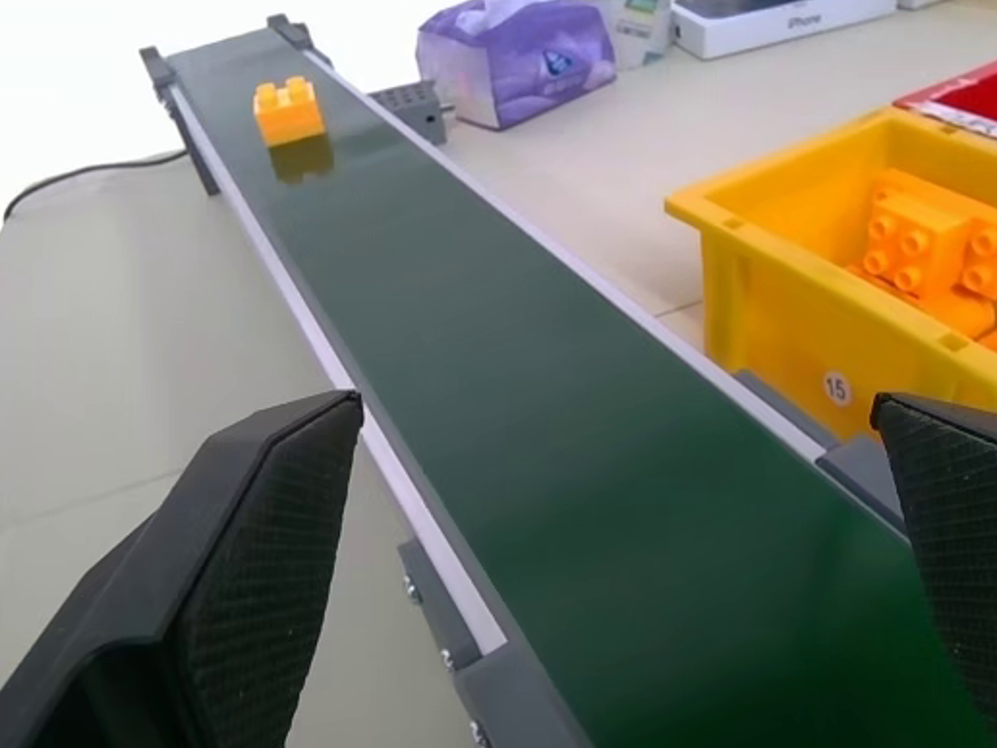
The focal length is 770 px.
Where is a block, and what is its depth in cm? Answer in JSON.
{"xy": [288, 113], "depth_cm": 38.6}
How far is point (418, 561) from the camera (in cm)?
16.4
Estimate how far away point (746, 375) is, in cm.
20.1
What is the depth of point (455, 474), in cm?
18.1
